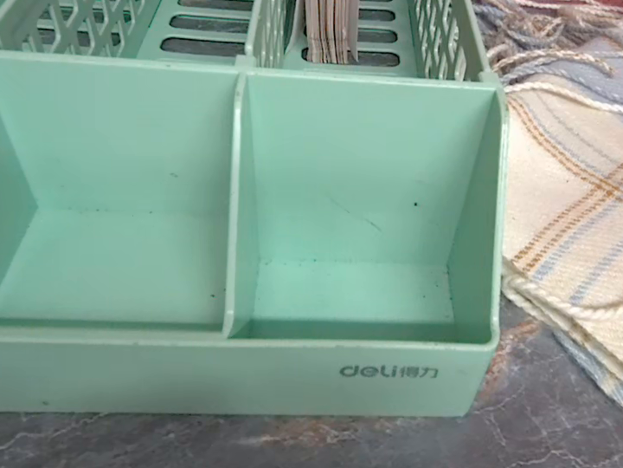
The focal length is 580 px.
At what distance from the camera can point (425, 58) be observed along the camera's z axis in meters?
0.297

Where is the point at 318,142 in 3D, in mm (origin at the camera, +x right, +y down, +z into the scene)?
(4, -30, 199)

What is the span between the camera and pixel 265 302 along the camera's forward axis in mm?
233

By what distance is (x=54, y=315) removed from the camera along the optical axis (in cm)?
20.5

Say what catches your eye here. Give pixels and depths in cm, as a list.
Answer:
- organizer [41,368]: 19.0 cm

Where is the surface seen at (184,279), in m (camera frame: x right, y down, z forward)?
(-0.042, 0.013, 0.211)

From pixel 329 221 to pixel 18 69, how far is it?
11.4cm

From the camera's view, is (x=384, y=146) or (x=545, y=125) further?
(x=545, y=125)

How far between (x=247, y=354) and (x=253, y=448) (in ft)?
0.129

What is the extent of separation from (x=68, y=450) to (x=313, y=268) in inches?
3.97

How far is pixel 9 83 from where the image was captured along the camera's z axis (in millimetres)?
188

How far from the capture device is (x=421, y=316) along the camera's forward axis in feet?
0.750

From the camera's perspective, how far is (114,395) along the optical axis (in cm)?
20.2

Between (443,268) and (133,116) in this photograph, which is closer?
(133,116)

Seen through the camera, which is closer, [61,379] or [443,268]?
[61,379]

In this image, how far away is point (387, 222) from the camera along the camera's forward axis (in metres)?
0.226

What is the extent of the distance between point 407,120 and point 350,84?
0.023m

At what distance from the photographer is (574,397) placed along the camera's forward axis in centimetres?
21.6
